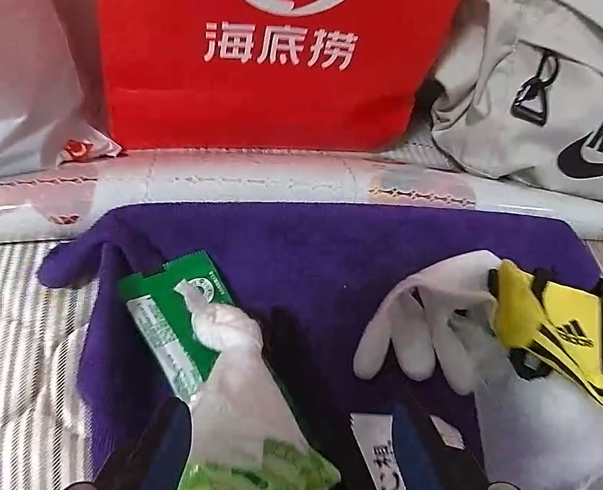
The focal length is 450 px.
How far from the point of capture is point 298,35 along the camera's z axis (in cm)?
25.7

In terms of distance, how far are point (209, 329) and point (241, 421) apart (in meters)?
0.053

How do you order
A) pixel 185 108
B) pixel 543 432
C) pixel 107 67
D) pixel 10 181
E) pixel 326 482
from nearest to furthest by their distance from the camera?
pixel 326 482, pixel 543 432, pixel 10 181, pixel 107 67, pixel 185 108

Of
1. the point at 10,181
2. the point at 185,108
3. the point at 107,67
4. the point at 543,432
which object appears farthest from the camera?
the point at 185,108

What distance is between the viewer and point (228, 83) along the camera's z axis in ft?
0.911

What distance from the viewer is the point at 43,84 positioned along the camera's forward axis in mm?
231

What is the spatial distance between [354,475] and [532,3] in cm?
34.9

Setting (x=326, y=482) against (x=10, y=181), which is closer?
(x=326, y=482)

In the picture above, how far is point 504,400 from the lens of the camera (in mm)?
216

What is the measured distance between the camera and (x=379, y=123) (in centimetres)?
32.9

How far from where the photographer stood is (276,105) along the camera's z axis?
0.298m

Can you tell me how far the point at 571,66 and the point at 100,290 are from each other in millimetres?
372

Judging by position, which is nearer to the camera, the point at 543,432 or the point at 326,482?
the point at 326,482

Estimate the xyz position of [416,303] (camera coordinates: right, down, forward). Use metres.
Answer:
(0.062, 0.031, 0.231)

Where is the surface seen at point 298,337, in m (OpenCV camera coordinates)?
(-0.002, 0.049, 0.234)

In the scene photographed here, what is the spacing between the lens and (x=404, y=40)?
27.3 cm

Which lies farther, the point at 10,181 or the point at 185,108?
the point at 185,108

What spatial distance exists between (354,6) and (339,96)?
0.230ft

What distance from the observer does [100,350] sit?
176 millimetres

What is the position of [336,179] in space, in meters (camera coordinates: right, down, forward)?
(0.021, -0.040, 0.270)

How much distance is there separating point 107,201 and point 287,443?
0.515ft

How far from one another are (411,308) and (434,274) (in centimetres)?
2.2

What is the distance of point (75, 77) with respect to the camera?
0.851 feet
